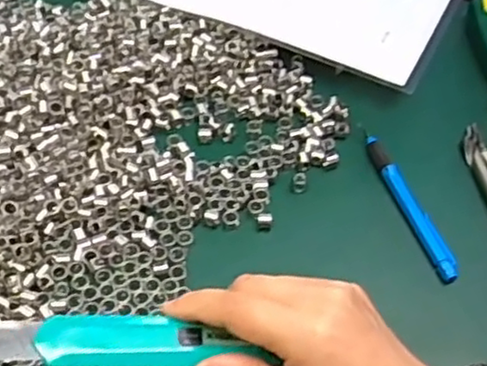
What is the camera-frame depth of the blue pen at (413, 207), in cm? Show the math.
Opposite edges: (370, 136), (454, 282)
Actual span across the line of sight ≈ 10.9 cm
Span in the image = √((454 − 370)² + (282 − 136)²) = 168 px
Focal length ≈ 670 px
Depth = focal length × actual span / span in the image = 670 × 10.9 / 168 = 43.5 cm
